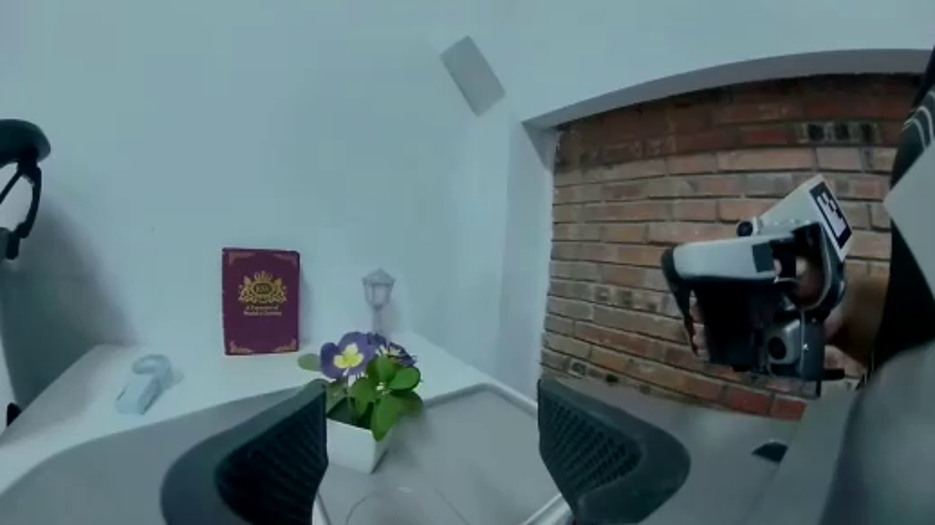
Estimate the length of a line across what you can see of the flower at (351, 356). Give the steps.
Actual size ≈ 5.1 cm
Opposite edges: (322, 371), (374, 345)
Size in the image = sqrt((374 - 322)^2 + (371 - 345)^2) = 58 px
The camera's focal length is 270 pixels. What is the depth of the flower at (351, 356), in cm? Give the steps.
Depth = focal length * actual size / size in the image = 270 * 5.1 / 58 = 23.7 cm
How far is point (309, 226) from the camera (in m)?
0.60
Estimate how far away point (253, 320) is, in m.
0.48
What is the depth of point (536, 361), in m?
0.84
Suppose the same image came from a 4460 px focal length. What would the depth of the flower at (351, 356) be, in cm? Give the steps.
Depth = focal length * actual size / size in the image = 4460 * 5.1 / 58 = 392.2 cm
